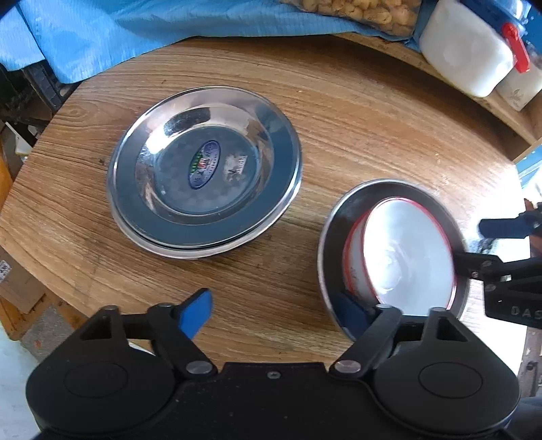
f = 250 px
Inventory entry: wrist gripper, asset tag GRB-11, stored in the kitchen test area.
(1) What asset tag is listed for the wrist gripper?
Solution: The wrist gripper's asset tag is GRB-11.
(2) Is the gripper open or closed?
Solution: Open
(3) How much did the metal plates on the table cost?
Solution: The photo can't show what the plates cost.
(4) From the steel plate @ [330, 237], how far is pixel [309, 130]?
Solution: That's roughly 13.8 centimetres.
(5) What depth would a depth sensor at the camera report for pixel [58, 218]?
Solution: It's about 19.5 centimetres away.
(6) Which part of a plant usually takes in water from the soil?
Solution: The roots
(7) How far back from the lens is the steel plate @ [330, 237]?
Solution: 15.3 centimetres from the camera.
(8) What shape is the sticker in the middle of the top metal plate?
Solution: Oval
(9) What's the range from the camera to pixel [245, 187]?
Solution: 20.5 centimetres from the camera.
